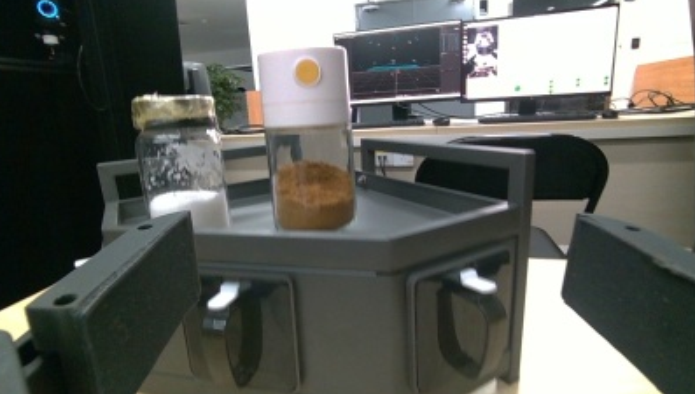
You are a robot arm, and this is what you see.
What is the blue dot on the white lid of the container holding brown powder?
The dot on the white lid is yellow, not blue.
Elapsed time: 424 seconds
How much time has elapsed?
The elapsed time is 424 seconds.
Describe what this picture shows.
Two glass containers, one with white contents and one with brown powder, stand on a dark grey rack between gripper fingers, with a chair and computer monitors in the background.
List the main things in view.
Two jars, grey rack, gripper fingers, monitors, black chair, plant, desk
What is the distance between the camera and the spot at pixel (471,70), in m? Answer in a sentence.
I'd say 1.737 m.
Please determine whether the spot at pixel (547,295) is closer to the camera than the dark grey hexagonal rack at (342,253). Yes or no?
No
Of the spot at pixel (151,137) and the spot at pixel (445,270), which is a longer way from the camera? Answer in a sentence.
The farther one is the spot at pixel (151,137).
